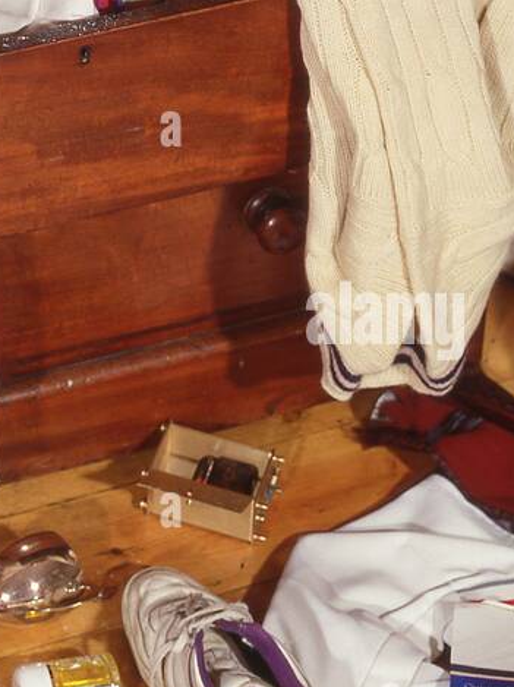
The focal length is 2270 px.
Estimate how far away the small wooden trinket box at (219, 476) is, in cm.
237.3
